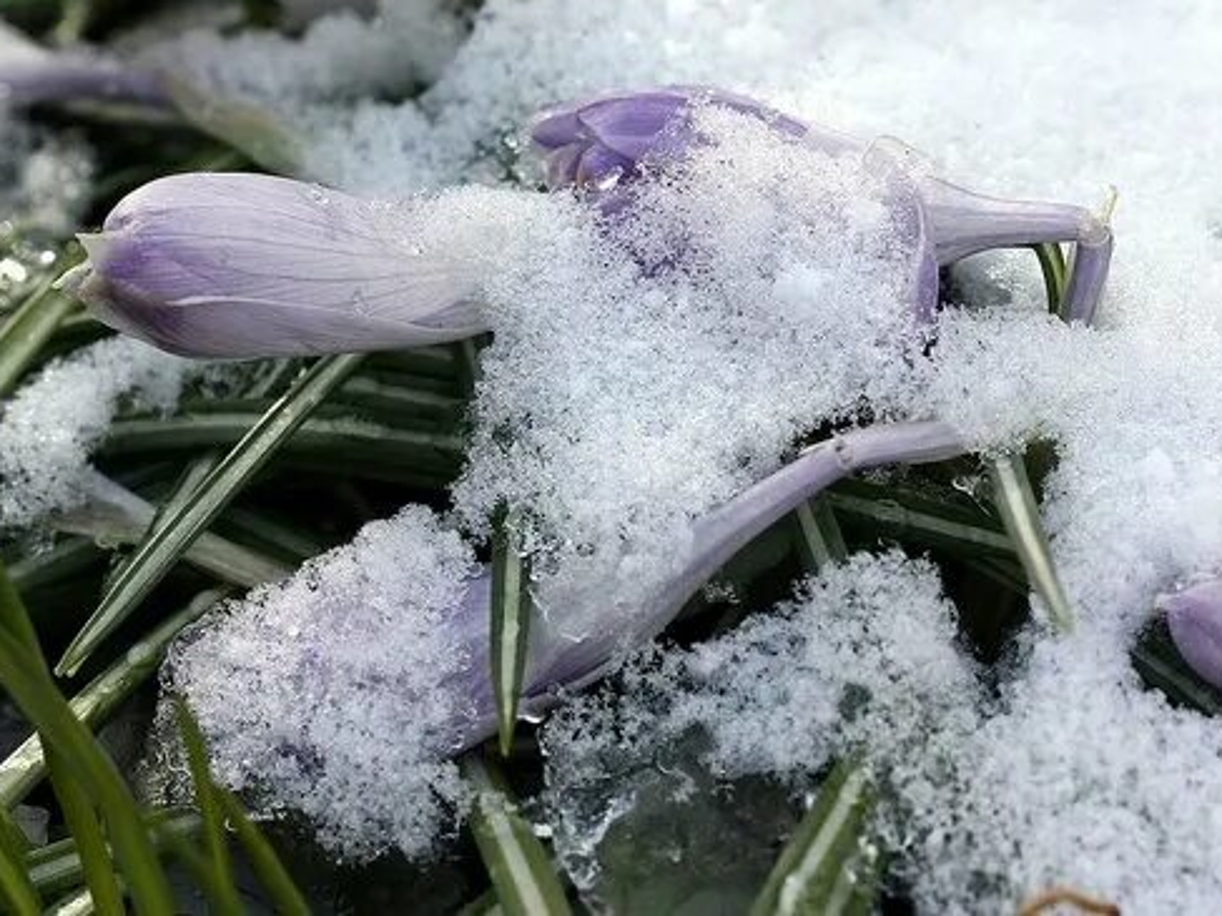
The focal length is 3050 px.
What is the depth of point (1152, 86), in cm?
22.4
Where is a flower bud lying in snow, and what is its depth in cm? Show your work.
Position in the image: (420, 648)
Edges: (217, 746), (954, 430)
Apparent span = √((954 − 217)² + (746 − 430)²) = 802 px
Physical span ≈ 5.3 cm
Distance = focal length × physical span ÷ apparent span = 3050 × 5.3 ÷ 802 = 20.2 cm
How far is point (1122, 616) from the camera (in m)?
0.199
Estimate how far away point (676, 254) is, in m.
0.207
